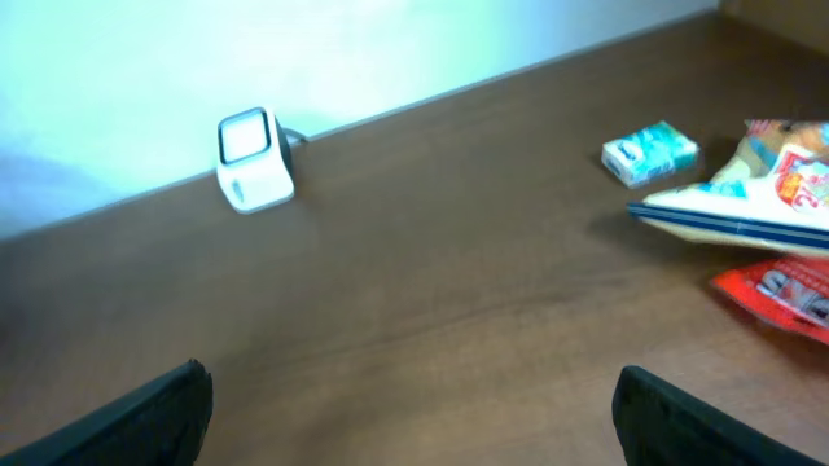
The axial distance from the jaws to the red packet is 7.7 inches.
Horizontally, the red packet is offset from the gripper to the right.
